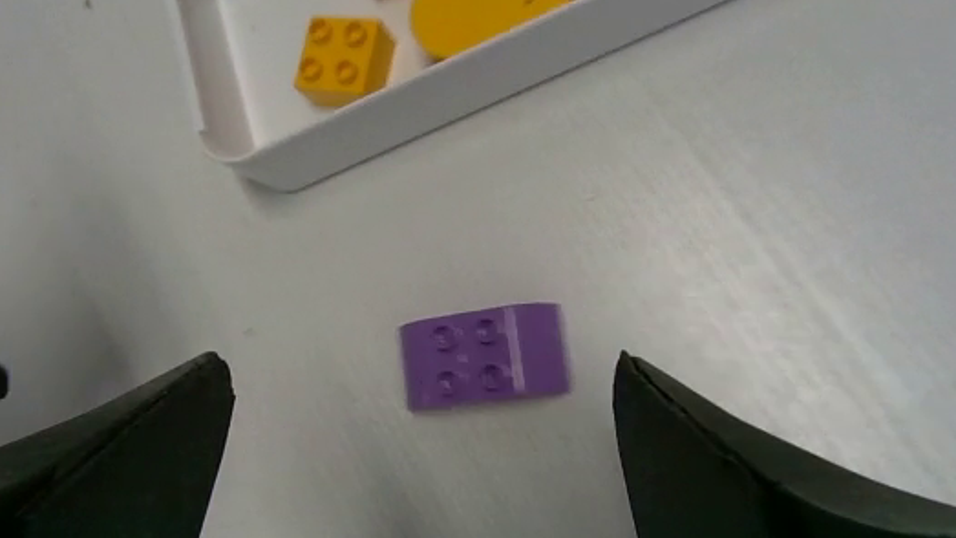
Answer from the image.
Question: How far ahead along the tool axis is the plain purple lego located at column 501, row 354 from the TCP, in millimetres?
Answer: About 61 mm, forward only.

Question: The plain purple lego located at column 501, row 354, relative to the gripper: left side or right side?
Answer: Right for the plain purple lego located at column 501, row 354.

